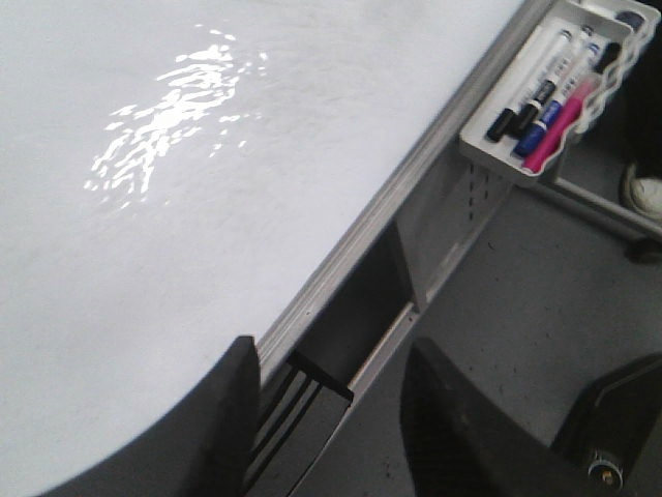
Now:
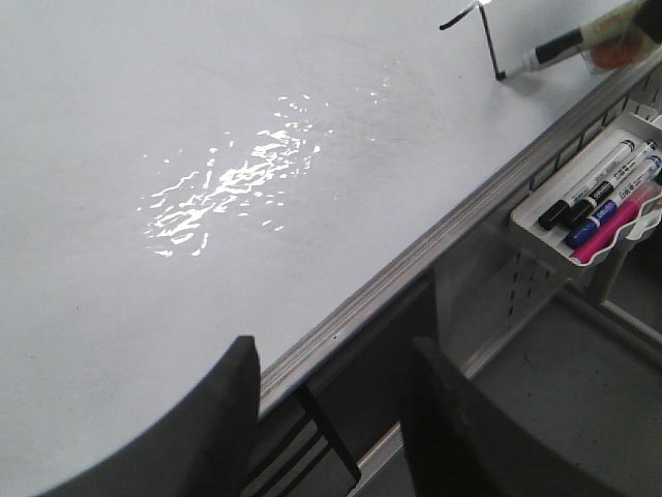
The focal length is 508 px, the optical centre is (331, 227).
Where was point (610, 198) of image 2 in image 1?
[554, 98]
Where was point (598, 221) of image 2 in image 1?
[545, 124]
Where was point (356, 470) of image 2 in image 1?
[349, 393]
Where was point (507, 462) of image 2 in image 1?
on the gripper
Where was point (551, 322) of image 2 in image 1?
[509, 207]
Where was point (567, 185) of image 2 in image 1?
[510, 90]
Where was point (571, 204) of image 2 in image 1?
[517, 111]
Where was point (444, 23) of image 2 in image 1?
out of view
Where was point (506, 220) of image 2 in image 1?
[456, 138]
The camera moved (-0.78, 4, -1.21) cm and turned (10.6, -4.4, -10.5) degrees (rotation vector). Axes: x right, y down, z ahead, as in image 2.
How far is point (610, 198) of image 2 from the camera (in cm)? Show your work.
Same point in image 1: (554, 98)
Lens distortion: small
With the camera's turn undone = (554, 98) rotated by (-10.6, 4.4, 10.5) degrees = (608, 238)
Parallax in y = 238 - 198 = 40 px
Pixels from centre = 238 - 227 = 11 px
Depth = (focal length × move down - pixels from centre × move ahead) / parallax = (508 × 4 - 11 × (-1.21)) / 40 = (2032 - (-13.31)) / 40 = 2045.31 / 40 = 51.1 cm
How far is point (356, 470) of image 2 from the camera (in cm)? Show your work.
Same point in image 1: (349, 393)
Lens distortion: small
With the camera's turn undone = (349, 393) rotated by (-10.6, 4.4, 10.5) degrees = (349, 510)
Parallax in y = 510 - 470 = 40 px
Pixels from centre = 510 - 227 = 283 px
Depth = (focal length × move down - pixels from centre × move ahead) / parallax = (508 × 4 - 283 × (-1.21)) / 40 = (2032 - (-342.43)) / 40 = 2374.43 / 40 = 59.4 cm
